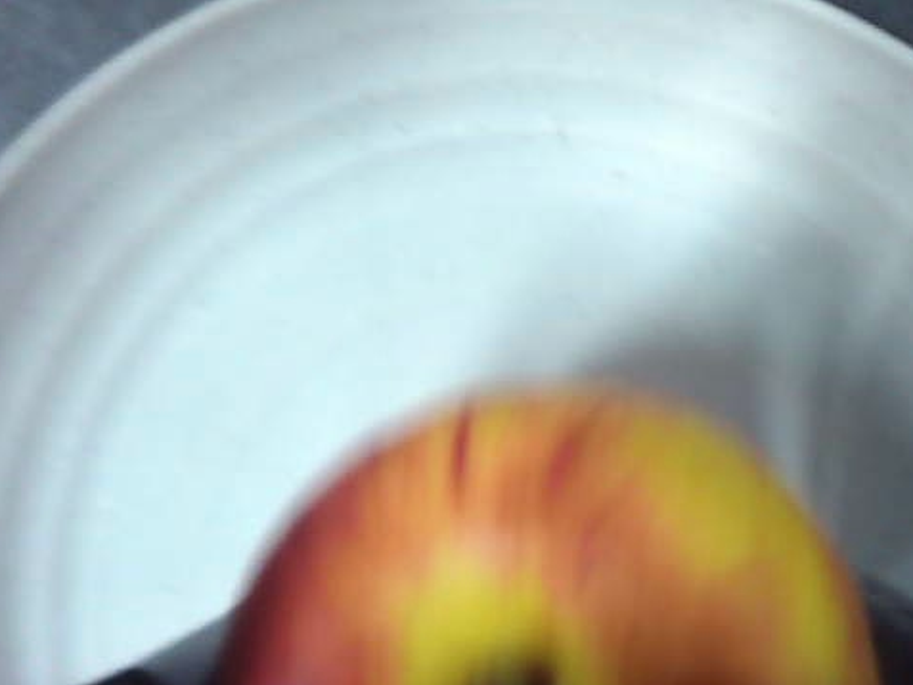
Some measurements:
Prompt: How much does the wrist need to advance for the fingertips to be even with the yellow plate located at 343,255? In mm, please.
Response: Projected onto the approach axis, the distance from the fingertips to the yellow plate located at 343,255 comes to 19 mm.

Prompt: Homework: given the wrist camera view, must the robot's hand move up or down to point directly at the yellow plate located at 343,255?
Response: In my own camera frame, to point at the yellow plate located at 343,255 I have to go up.

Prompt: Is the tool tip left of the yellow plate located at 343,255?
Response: No.

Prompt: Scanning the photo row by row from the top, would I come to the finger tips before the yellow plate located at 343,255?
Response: No.

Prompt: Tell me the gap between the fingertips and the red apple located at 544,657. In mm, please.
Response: The gap between the jaw tips and the red apple located at 544,657 is about 57 mm.

